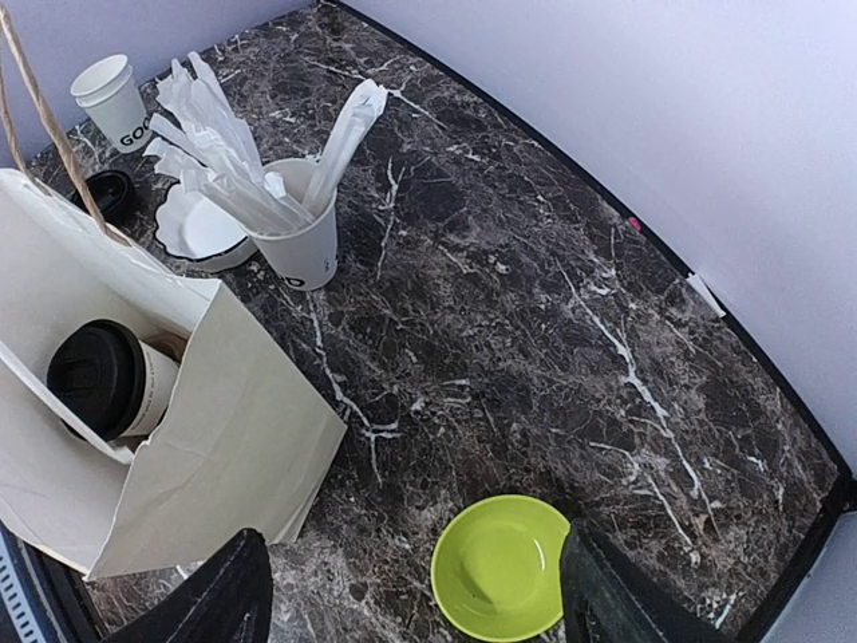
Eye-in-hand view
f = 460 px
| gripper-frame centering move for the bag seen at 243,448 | Left by 0.079 metres and down by 0.046 metres |
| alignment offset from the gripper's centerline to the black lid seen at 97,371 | Left by 0.218 metres and down by 0.054 metres |
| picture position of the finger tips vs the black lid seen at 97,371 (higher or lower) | Lower |
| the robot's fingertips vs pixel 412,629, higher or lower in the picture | Higher |
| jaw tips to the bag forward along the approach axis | 0.086 metres |
